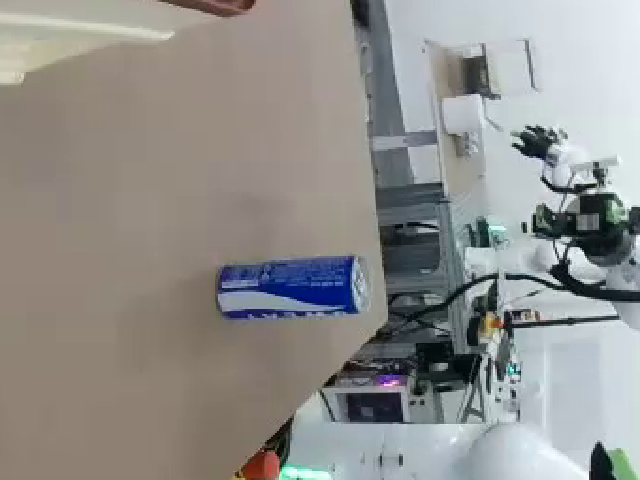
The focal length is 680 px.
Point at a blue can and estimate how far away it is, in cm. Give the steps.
Position in the image: (326, 285)
Edges: (217, 292), (367, 284)
Span in the image = √((367 - 217)² + (292 - 284)²) = 150 px
Physical span ≈ 13.7 cm
Distance from the camera = focal length × physical span / span in the image = 680 × 13.7 / 150 = 62.1 cm
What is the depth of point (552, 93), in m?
4.097
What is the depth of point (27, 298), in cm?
38.4
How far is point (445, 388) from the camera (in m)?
3.163
